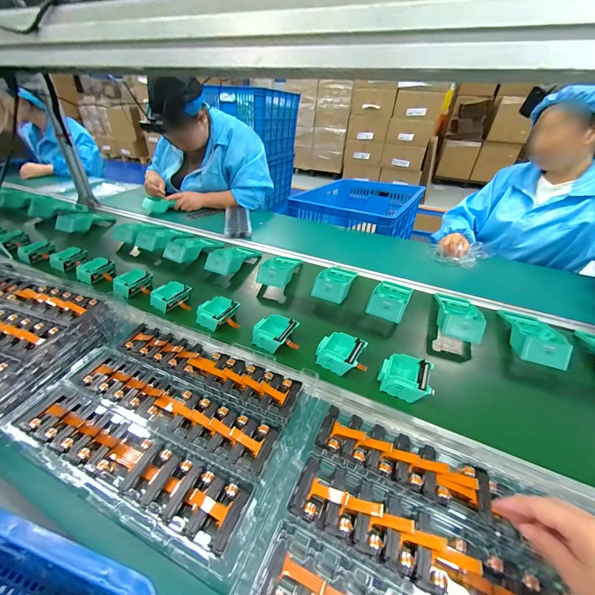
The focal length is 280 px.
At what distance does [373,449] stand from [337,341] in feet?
0.758

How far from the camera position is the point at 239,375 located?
456 millimetres

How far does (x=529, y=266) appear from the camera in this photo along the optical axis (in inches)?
40.49

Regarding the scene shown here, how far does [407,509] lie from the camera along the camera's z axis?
323 mm

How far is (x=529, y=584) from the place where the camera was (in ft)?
0.978

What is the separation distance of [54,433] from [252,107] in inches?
80.13

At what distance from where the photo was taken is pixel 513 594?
0.960 feet

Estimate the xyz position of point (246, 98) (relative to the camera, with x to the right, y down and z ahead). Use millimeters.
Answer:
(-330, -1262, 1842)

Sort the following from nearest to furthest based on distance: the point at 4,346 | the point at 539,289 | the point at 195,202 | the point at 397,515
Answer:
the point at 397,515 → the point at 4,346 → the point at 539,289 → the point at 195,202

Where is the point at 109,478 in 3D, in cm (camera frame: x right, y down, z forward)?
(-23.5, 22.6, 33.5)

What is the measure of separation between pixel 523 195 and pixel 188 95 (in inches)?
49.82

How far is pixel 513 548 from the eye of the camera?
31.7 cm

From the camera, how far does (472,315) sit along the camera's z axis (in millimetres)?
677

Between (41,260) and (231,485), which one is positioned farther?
(41,260)

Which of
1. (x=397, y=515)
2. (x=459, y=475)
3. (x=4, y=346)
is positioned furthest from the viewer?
(x=4, y=346)

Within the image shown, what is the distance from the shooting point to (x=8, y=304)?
0.519m

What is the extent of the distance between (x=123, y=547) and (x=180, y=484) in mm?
101

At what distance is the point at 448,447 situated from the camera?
0.398 meters

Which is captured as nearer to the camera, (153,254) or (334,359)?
(334,359)

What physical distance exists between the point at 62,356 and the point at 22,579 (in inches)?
18.48

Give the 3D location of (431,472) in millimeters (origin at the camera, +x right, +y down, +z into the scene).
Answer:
(166, 220, 359)

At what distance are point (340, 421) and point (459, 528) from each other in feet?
0.555

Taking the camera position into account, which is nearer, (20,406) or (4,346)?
(20,406)
